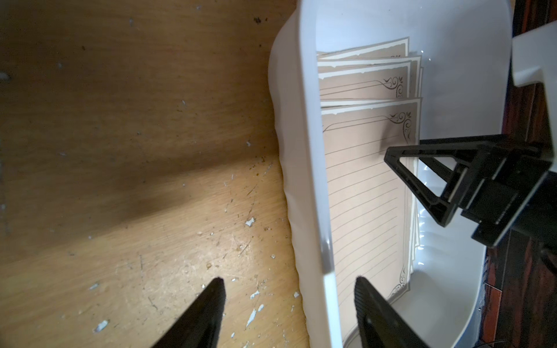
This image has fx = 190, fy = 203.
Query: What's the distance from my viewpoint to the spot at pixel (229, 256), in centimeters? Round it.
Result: Seen from the camera, the spot at pixel (229, 256) lies at a depth of 15 centimeters.
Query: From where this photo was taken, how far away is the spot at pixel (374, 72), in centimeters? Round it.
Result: The spot at pixel (374, 72) sits 18 centimeters from the camera.
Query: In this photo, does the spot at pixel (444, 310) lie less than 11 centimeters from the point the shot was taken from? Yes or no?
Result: no
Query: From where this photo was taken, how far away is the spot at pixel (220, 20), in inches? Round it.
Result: The spot at pixel (220, 20) sits 5 inches from the camera.
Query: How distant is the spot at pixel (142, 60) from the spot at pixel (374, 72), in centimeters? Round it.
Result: Between the spot at pixel (374, 72) and the spot at pixel (142, 60), the distance is 18 centimeters.
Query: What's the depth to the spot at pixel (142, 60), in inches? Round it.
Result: The spot at pixel (142, 60) appears at a camera distance of 4 inches.
